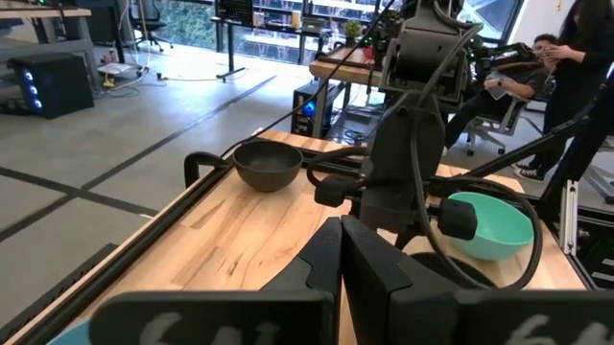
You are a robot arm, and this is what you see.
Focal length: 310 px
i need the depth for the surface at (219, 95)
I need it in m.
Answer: 3.88 m.
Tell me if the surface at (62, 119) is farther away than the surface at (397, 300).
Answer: Yes.
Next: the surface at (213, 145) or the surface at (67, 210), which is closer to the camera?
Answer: The surface at (67, 210).
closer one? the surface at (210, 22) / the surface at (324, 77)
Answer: The surface at (324, 77).
